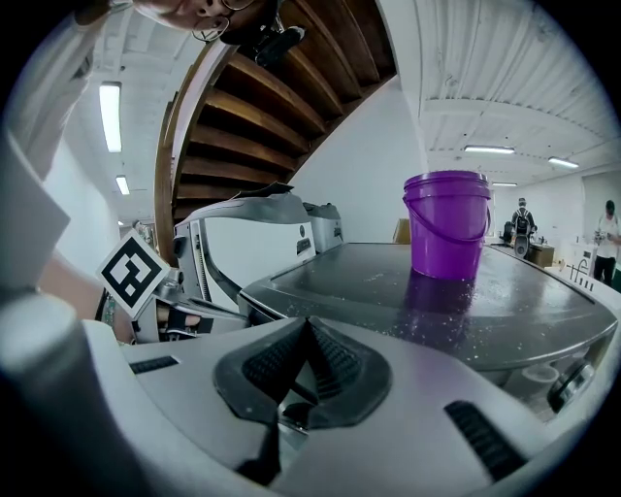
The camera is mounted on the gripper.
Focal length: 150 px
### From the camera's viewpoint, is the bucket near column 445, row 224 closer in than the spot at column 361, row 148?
Yep

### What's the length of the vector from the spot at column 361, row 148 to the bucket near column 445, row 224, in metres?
Roughly 1.503 m

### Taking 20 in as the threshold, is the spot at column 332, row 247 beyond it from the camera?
Yep

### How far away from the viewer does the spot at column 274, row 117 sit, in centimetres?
Roughly 103.3 cm

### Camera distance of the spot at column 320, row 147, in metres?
Roughly 1.469 m

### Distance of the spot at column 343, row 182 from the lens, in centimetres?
Roughly 146.3 cm

